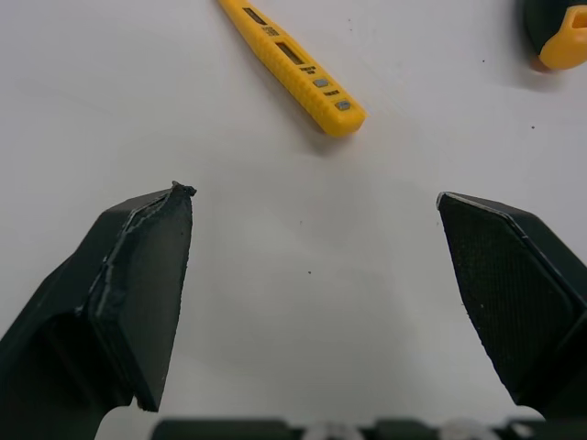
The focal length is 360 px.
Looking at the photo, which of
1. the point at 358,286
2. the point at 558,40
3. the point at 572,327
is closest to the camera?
the point at 572,327

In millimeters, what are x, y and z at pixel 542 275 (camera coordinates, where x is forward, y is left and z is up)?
(61, -43, -10)

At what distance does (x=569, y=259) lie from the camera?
0.201ft

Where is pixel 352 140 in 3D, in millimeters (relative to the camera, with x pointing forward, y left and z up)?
(147, -24, 32)

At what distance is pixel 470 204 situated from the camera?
0.275 ft

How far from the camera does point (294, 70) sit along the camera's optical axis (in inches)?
6.13

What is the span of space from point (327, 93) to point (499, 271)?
103 millimetres

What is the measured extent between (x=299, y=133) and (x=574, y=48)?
0.130m

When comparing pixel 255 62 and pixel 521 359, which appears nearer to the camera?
pixel 521 359

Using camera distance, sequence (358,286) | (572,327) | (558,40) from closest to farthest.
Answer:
(572,327), (358,286), (558,40)

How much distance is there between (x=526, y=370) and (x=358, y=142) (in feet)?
0.335

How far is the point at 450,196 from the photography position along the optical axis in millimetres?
94

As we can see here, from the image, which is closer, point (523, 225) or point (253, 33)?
point (523, 225)

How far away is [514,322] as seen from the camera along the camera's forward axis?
2.67 inches

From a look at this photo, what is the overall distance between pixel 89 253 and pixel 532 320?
0.078 metres

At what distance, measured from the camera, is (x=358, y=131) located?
0.488 ft

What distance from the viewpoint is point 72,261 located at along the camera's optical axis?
0.060m

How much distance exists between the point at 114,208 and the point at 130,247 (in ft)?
0.049

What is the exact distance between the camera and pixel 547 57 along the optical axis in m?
0.166

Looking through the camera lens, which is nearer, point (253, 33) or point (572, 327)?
point (572, 327)

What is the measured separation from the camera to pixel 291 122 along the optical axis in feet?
0.504

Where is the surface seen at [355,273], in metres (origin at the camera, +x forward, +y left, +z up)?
(0.121, -0.021, -0.018)
